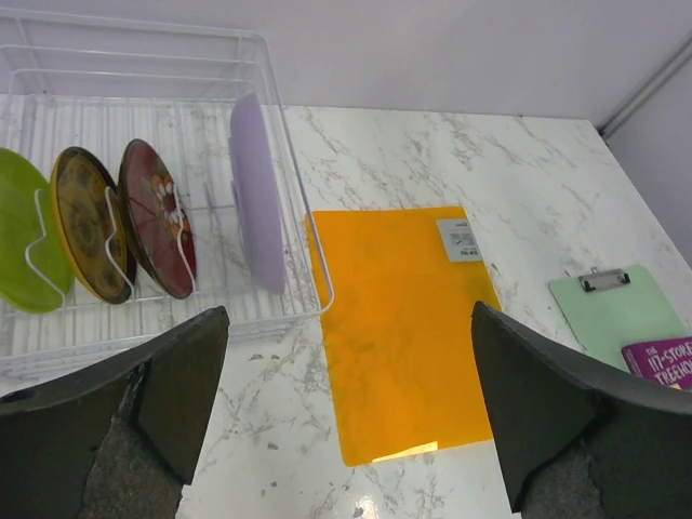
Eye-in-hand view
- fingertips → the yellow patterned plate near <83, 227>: 34.9 centimeters
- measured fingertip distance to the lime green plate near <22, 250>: 34.6 centimeters
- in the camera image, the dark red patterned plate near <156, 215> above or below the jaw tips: above
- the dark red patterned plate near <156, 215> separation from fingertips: 32.3 centimeters
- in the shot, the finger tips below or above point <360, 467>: above
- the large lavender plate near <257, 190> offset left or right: left: 7.4 centimeters
